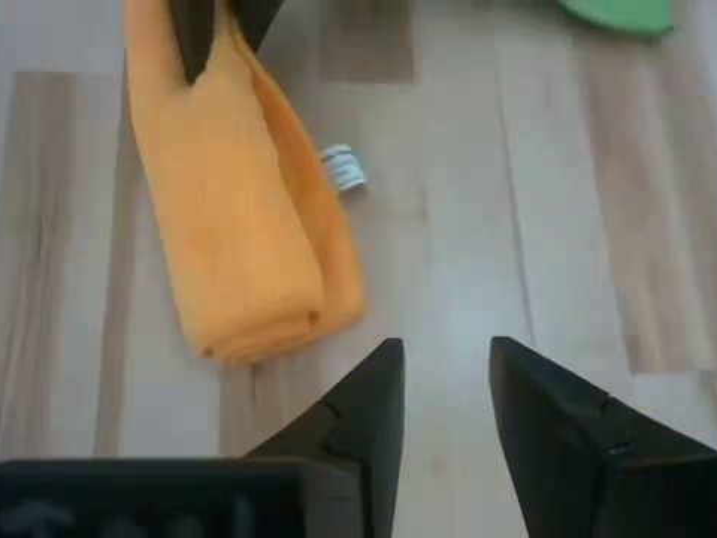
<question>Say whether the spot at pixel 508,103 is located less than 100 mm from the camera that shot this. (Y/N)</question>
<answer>N</answer>
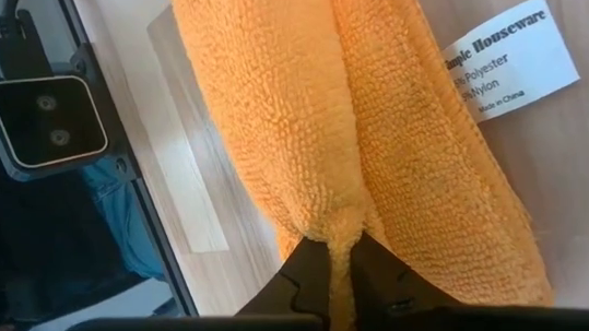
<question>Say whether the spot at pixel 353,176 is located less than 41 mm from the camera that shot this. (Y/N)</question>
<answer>N</answer>
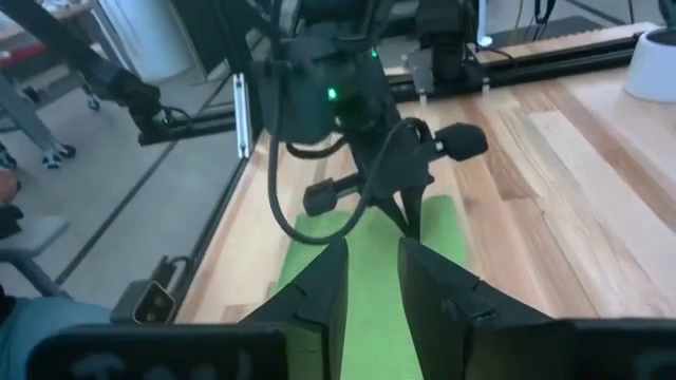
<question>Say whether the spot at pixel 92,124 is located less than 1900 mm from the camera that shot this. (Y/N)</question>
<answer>N</answer>
